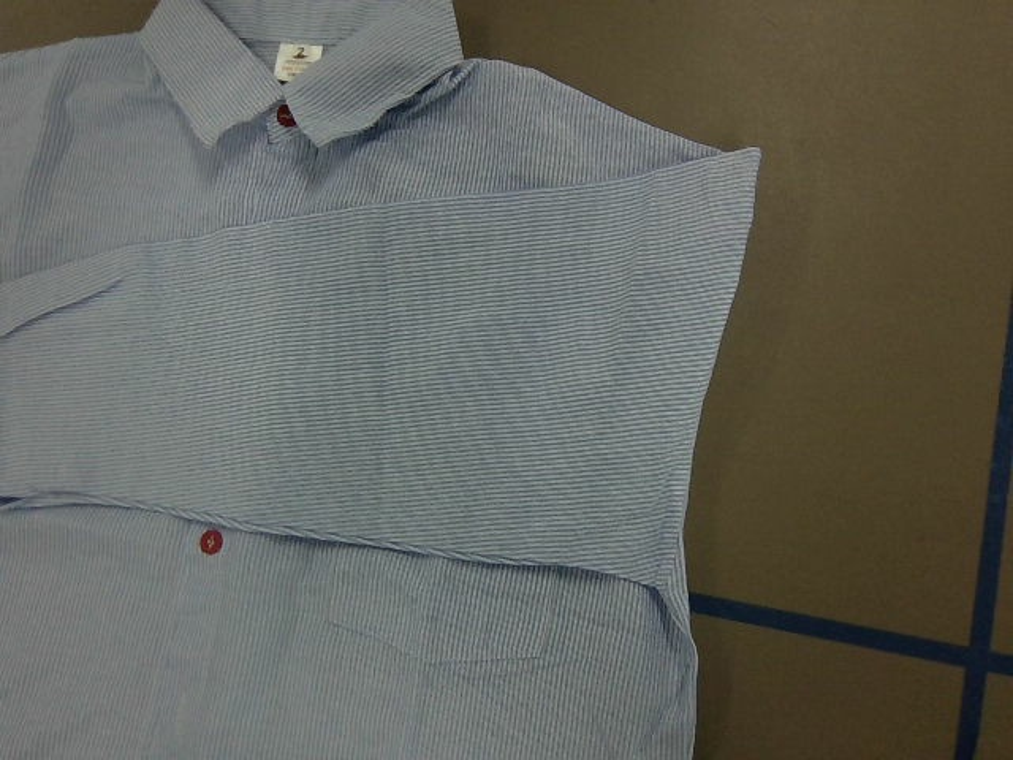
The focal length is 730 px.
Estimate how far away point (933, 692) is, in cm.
35.4
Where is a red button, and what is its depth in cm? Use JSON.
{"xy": [212, 539], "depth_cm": 38.1}
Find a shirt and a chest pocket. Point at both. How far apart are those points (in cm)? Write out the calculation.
Shirt: pixel (360, 328), depth ≈ 39.0 cm
Chest pocket: pixel (434, 608), depth ≈ 36.3 cm
Difference in the image plane ≈ 14.7 cm
Depth difference = 39.0 - 36.3 = 2.7 cm
Distance = √(difference in the image plane² + depth difference²) = √(14.7² + 2.7²) = 14.9 cm
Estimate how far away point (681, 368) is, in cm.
36.5
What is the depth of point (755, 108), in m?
0.398
